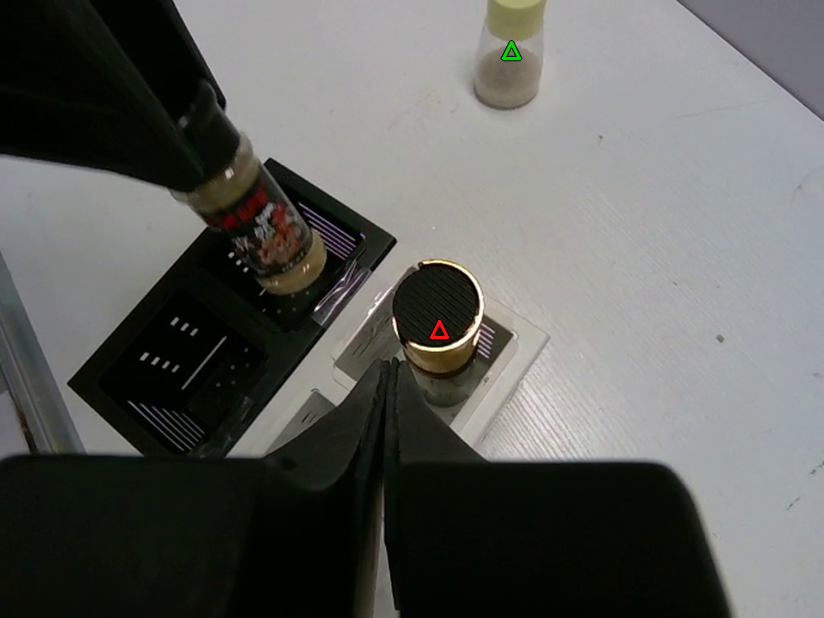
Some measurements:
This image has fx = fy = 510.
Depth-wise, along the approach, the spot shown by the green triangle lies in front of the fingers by 36.0 centimetres.
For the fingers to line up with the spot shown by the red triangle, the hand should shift 1.8 centimetres right.
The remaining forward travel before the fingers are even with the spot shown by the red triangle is 5.2 centimetres.
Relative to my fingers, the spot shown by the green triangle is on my right.
